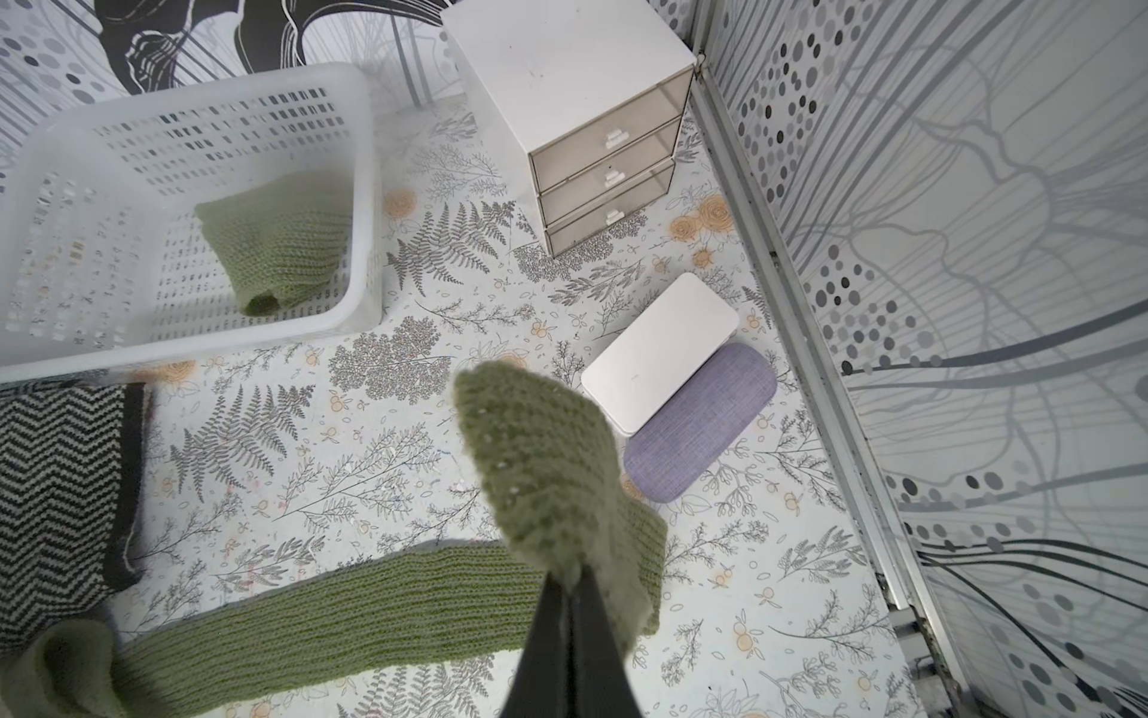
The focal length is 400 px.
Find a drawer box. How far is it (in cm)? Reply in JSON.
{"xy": [643, 153], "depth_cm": 37.6}
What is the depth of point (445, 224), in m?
0.46
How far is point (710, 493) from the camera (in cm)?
36.8
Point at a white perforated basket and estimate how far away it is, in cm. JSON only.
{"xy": [117, 292], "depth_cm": 44.4}
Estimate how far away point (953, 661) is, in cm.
35.3
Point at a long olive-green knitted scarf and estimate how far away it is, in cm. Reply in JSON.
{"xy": [436, 604], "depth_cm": 36.0}
